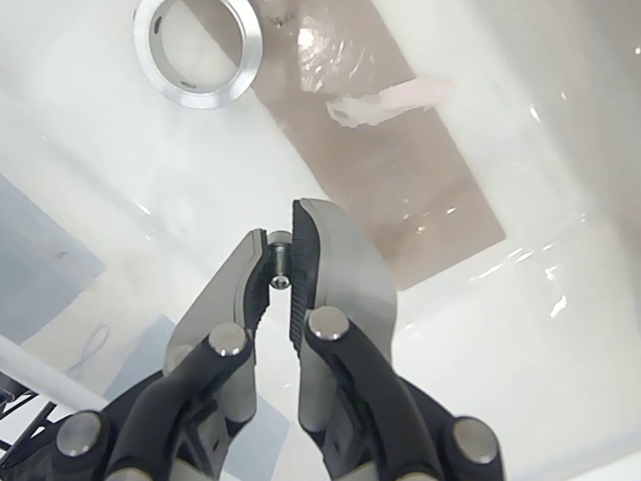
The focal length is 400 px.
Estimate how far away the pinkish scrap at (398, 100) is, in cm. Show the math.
True size ≈ 5.0 cm
Endpoints: (332, 117), (451, 88)
Apparent size = √((451 − 332)² + (117 − 88)²) = 122 px
Depth = focal length × true size / apparent size = 400 × 5.0 / 122 = 16.4 cm
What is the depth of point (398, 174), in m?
0.191
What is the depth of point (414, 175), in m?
0.191
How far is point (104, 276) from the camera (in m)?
0.225
